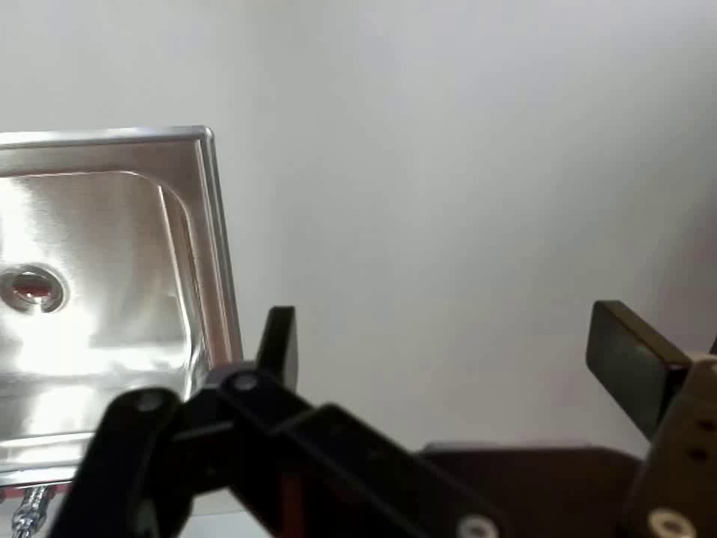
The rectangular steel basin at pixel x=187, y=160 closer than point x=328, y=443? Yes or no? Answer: No.
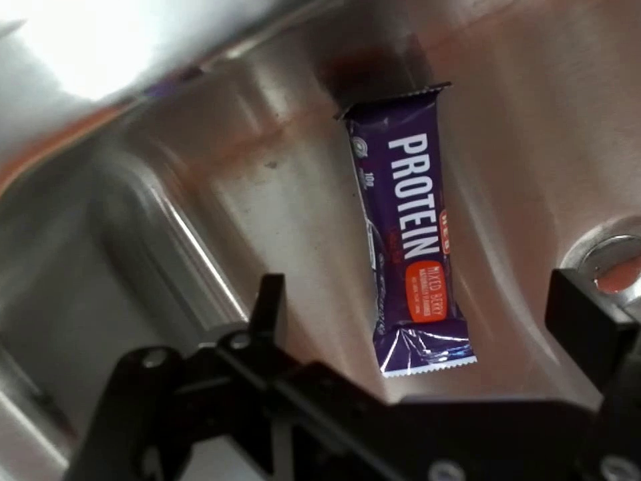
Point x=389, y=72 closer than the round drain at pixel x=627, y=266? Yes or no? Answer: Yes.
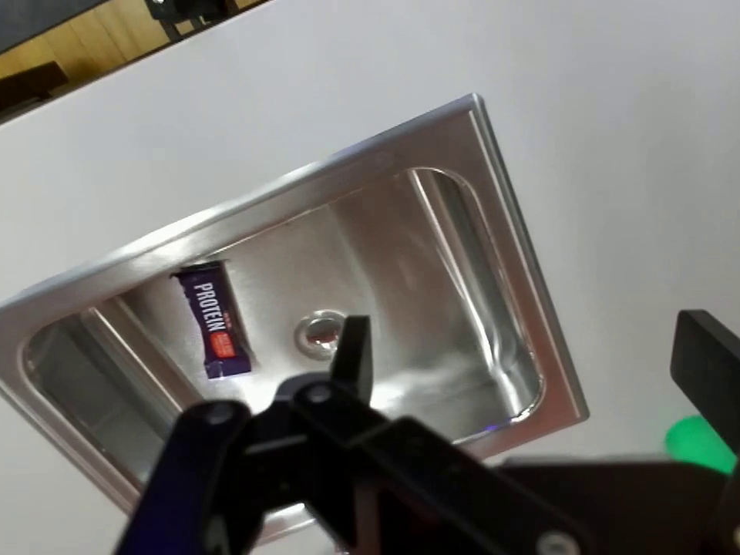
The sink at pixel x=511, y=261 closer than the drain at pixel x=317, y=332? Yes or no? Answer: Yes.
